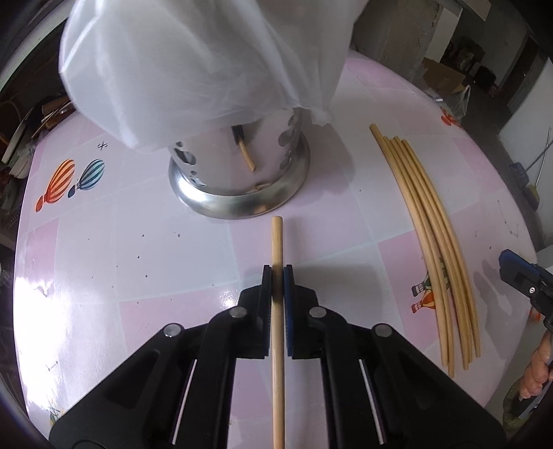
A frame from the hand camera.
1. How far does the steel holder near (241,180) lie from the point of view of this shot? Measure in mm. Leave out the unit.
129
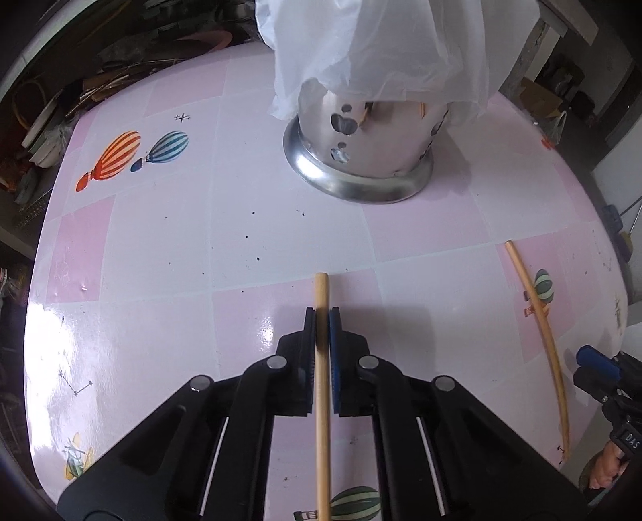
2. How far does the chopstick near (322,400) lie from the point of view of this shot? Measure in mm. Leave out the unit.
114
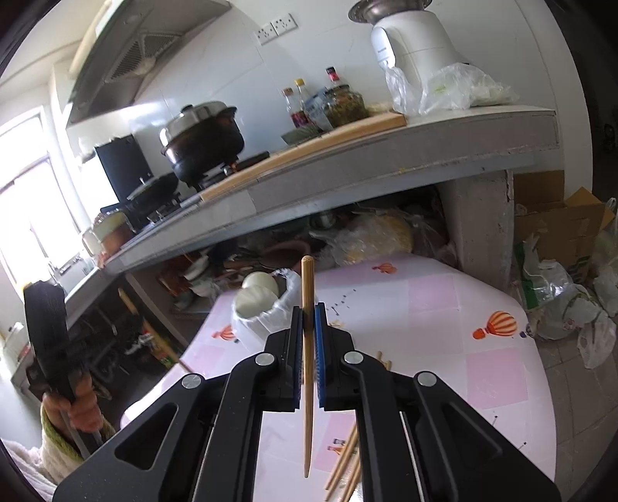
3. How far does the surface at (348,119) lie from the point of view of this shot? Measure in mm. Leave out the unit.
597
